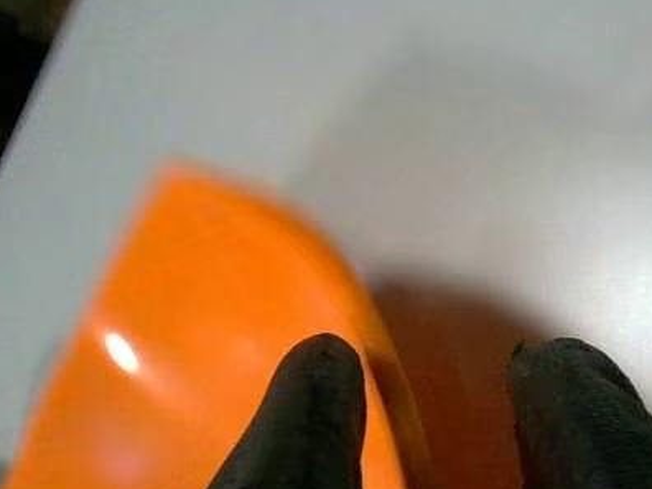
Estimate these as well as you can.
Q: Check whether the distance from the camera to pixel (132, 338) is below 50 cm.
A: yes
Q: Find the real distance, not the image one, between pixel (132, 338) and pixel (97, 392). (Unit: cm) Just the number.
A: 2.7
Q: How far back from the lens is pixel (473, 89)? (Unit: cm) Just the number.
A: 16.7
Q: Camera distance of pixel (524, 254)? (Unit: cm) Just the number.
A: 14.0
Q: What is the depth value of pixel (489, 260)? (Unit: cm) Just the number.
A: 14.7
